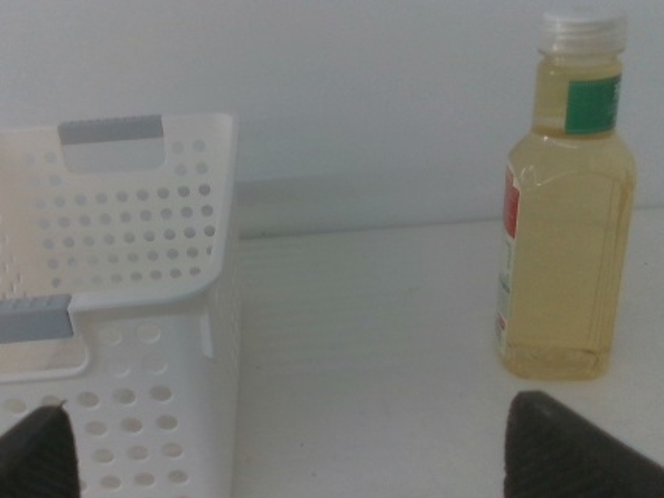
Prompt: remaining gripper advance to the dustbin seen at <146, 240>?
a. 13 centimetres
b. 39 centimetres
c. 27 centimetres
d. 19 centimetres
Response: b. 39 centimetres

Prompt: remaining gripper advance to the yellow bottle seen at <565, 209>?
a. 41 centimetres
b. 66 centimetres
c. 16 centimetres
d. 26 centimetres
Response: d. 26 centimetres

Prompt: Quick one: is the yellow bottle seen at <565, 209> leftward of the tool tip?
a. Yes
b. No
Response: b. No

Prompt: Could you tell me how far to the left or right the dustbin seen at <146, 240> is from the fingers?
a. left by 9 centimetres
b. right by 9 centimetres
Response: a. left by 9 centimetres

